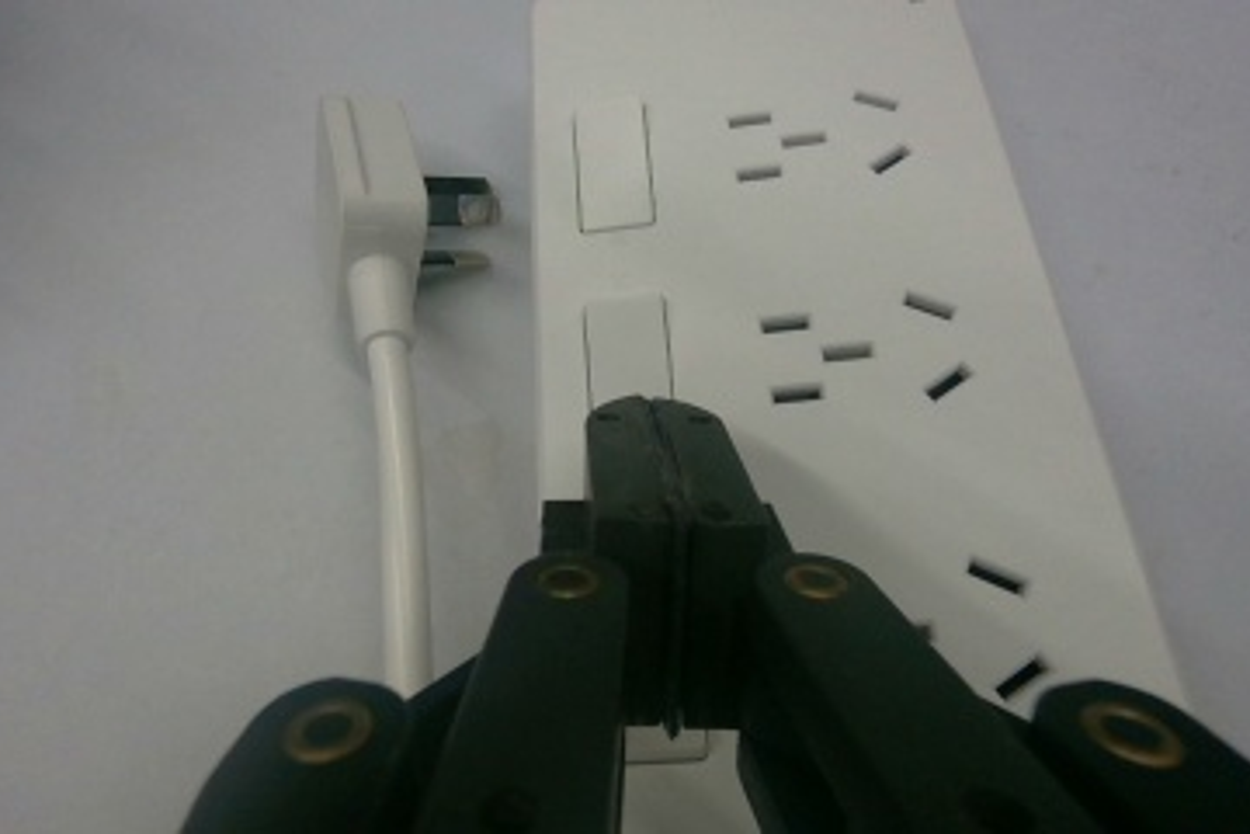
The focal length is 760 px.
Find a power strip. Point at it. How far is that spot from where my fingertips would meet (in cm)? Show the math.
Where the fingertips would meet: pixel (641, 460), depth ~ 11.2 cm
Power strip: pixel (796, 283), depth ~ 12.7 cm
Forward = object depth - fingertip depth = 12.7 - 11.2 = 1.5 cm
Right of the fingertips ~ 2.7 cm
Down from the fingertips ~ -2.9 cm
Straight-line distance = sqrt(forward**2 + right**2 + down**2) = sqrt(1.5**2 + 2.7**2 + (-2.9)**2) = 4.2 cm
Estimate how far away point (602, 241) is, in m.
0.136
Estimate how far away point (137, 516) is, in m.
0.158
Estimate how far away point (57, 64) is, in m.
0.218
